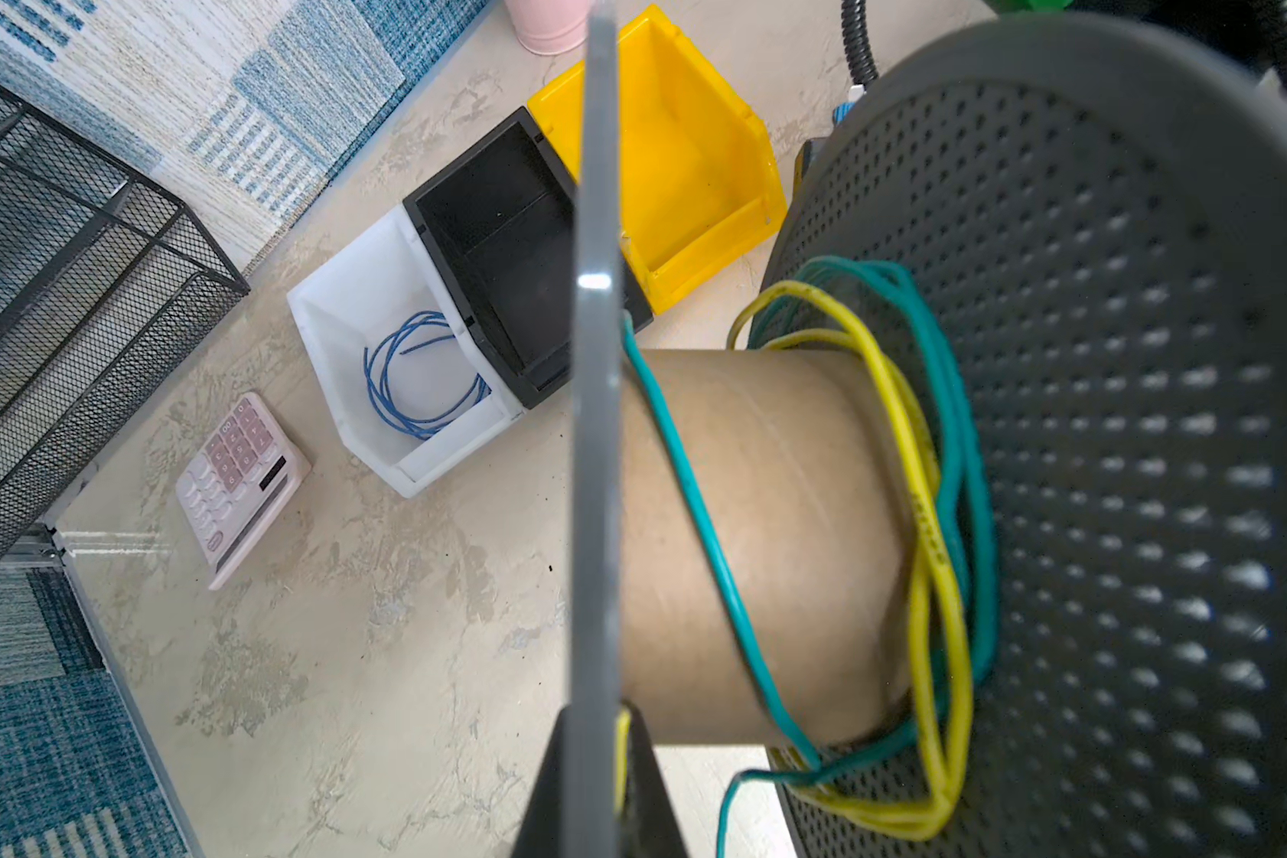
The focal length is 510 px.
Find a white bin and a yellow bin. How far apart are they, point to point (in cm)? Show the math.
White bin: pixel (376, 282), depth ≈ 44.4 cm
Yellow bin: pixel (698, 164), depth ≈ 44.2 cm
Gap in the image plane ≈ 29.2 cm
Depth gap = 44.4 − 44.2 = 0.2 cm
Distance = √(gap in the image plane² + depth gap²) = √(29.2² + 0.2²) = 29.2 cm
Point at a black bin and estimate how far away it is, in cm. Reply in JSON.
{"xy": [493, 208], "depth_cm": 45.8}
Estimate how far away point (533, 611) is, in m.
0.40
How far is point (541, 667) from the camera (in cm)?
39.5
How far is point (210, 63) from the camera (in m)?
0.44
